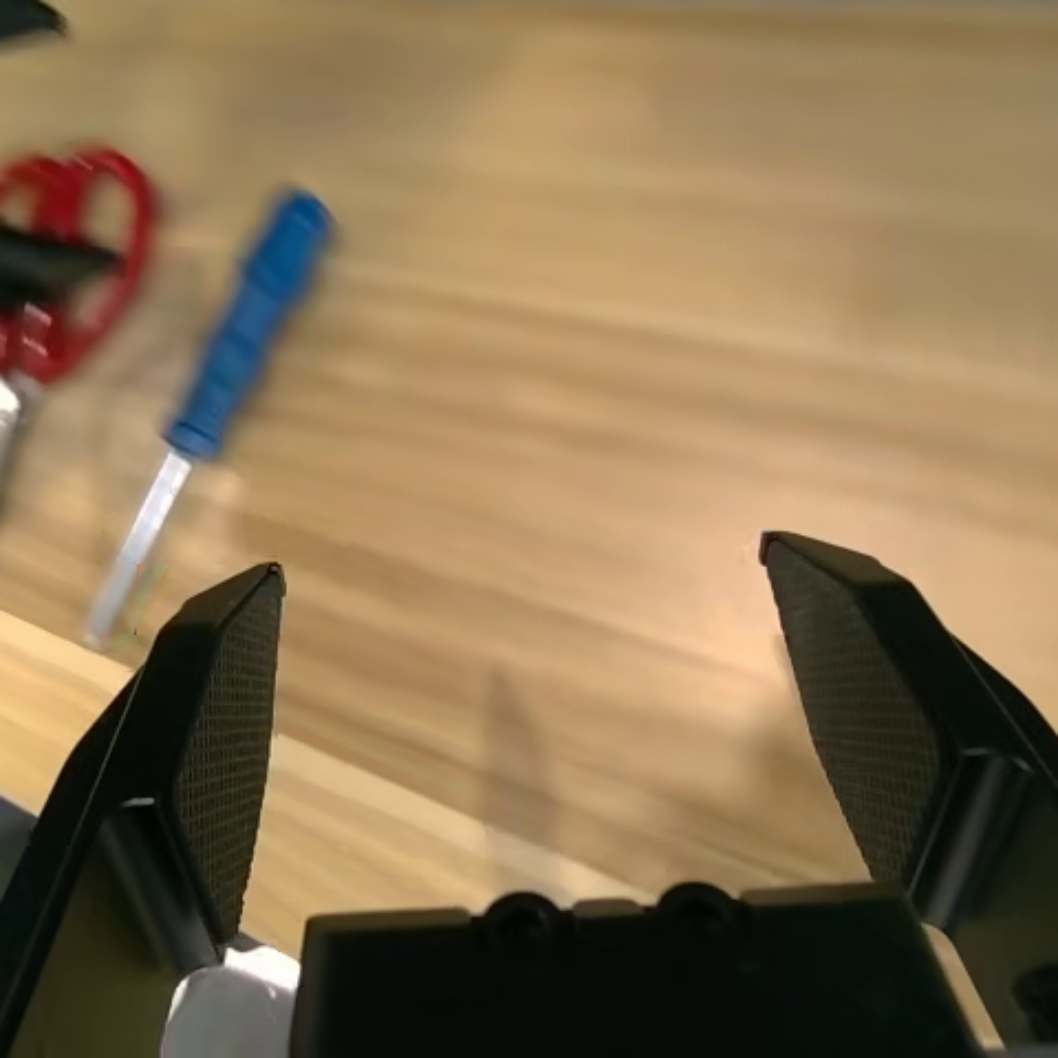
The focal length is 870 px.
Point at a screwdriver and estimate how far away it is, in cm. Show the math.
Position in the image: (276, 276)
Edges: (91, 646), (314, 199)
Span in pixels = sqrt((314 - 91)^2 + (646 - 199)^2) = 500 px
Real span ≈ 15.6 cm
Distance = focal length * real span / span in pixels = 870 * 15.6 / 500 = 27.1 cm
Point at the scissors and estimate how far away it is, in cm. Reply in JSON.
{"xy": [20, 351], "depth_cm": 30.2}
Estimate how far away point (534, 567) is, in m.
0.237
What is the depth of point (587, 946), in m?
0.065
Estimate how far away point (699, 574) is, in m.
0.221
